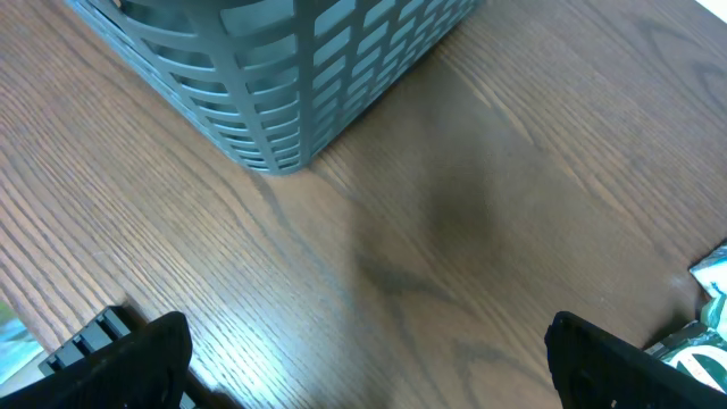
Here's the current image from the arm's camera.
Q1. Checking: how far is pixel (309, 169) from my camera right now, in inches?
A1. 14.0 in

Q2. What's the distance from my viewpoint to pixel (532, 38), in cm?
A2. 43.0 cm

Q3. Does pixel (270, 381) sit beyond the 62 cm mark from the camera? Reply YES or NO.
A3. NO

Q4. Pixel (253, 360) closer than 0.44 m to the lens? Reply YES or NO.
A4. YES

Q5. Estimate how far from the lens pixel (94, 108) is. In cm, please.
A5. 34.6 cm

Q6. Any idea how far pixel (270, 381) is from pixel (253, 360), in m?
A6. 0.022 m

